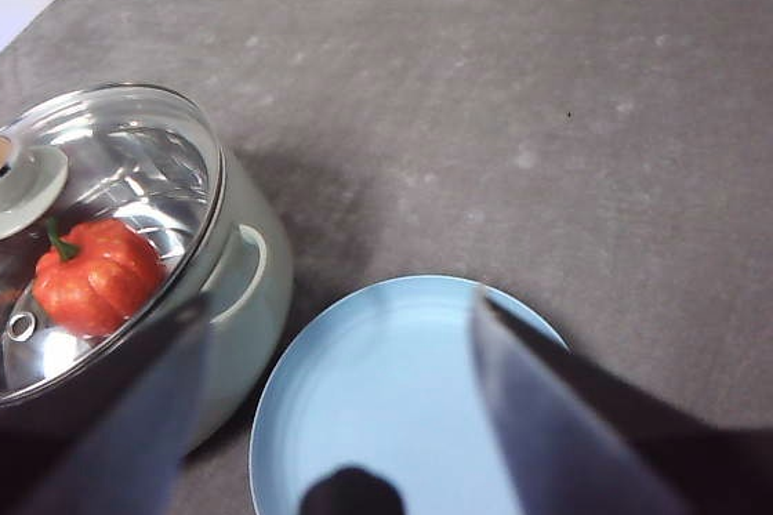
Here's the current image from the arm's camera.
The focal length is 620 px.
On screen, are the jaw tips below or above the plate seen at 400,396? Above
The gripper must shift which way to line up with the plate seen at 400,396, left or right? Right
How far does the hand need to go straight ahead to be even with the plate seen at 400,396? 20.3cm
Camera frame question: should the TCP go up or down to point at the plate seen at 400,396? Down
